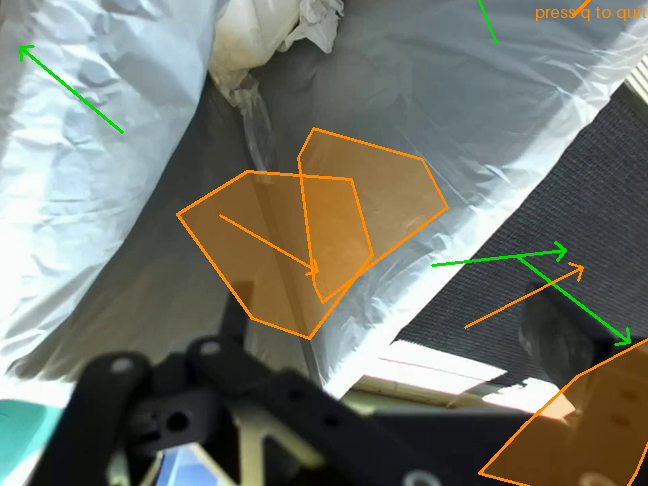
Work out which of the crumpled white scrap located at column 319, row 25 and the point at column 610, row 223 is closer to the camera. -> The crumpled white scrap located at column 319, row 25.
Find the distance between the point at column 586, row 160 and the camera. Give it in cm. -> 160.2 cm.
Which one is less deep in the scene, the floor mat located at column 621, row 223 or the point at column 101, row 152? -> The point at column 101, row 152.
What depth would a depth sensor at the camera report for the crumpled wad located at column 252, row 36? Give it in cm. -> 49.5 cm.
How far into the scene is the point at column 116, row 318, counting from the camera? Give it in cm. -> 33.6 cm.
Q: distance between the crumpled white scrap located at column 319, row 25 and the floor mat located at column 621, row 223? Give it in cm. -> 176.4 cm.
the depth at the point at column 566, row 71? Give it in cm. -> 30.2 cm.
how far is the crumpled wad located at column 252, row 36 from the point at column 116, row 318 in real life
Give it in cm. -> 31.3 cm.
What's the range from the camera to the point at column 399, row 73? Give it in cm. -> 40.2 cm.
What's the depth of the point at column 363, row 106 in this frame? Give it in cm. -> 42.4 cm.
